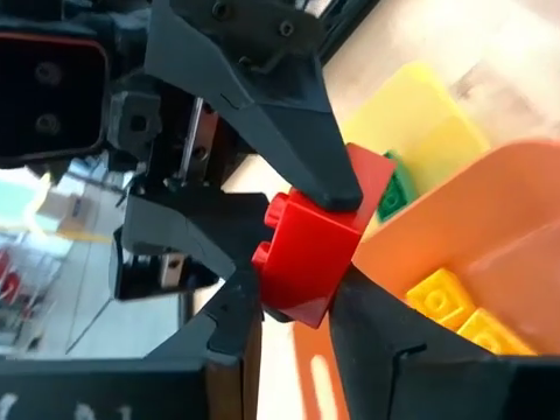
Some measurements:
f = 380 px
**Camera distance of point 114,78, in inches?**
5.5

**What's the z-distance of point 16,266 from the camera, in inches?**
154.4

**Between point 371,167 and point 533,107, what's closest to the camera?**
point 371,167

**Compared with point 56,112, is point 413,146 farther from the camera? Write 1 for yes and 0 for no.**
1

**camera to point 159,65 distance pls
(in inches)**
4.5

